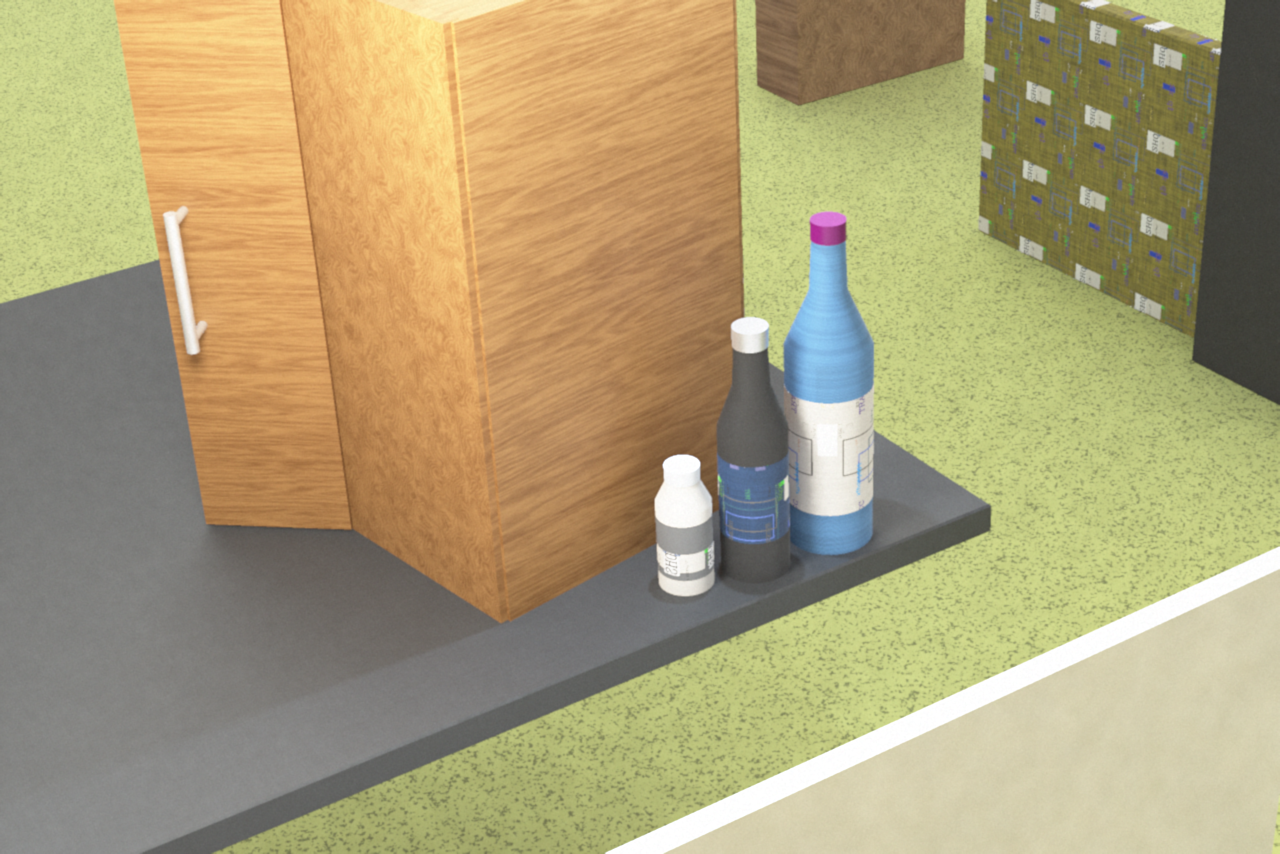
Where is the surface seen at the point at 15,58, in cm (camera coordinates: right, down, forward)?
(-152.0, -89.7, 512.8)

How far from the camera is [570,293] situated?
1.681m

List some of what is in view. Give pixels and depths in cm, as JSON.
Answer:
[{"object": "bottle", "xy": [684, 529], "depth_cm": 175.3}]

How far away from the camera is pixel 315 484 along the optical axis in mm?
1879

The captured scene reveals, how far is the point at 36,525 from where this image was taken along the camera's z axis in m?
1.936

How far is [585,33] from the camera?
1597 millimetres

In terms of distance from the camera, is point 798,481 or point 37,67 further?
point 37,67

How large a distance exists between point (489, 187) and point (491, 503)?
271 mm

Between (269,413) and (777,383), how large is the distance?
1.737 feet

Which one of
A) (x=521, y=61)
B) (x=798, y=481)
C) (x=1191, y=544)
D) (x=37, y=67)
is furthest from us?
(x=37, y=67)

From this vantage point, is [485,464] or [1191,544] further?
[1191,544]

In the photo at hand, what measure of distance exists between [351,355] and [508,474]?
190 mm

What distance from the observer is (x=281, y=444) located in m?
1.863

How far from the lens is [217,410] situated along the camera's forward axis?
6.087 feet

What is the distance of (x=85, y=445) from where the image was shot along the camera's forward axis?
2062mm

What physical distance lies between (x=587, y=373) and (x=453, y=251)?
7.06 inches

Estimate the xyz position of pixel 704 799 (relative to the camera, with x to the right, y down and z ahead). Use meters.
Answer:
(0.079, 0.458, 2.591)

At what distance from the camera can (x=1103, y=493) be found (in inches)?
124.47
